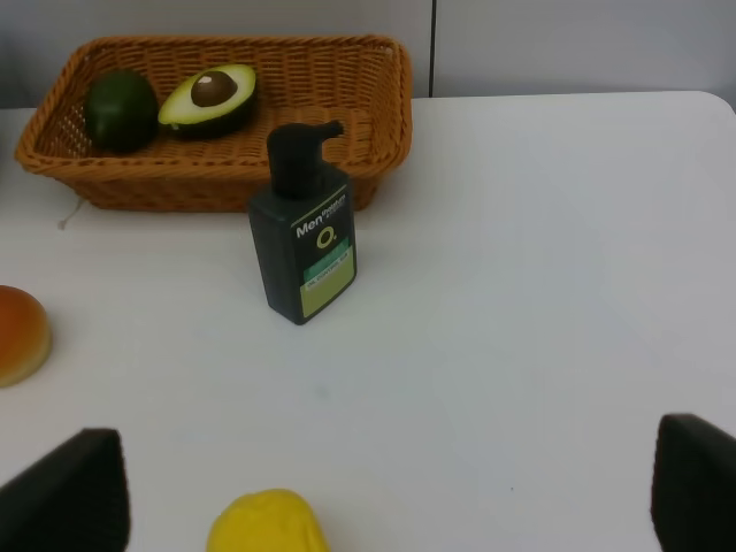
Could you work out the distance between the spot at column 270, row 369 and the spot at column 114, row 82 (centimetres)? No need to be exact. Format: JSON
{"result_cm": 30}
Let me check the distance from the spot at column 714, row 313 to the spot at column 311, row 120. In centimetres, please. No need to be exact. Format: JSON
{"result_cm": 38}
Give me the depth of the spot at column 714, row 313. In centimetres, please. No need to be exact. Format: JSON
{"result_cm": 48}
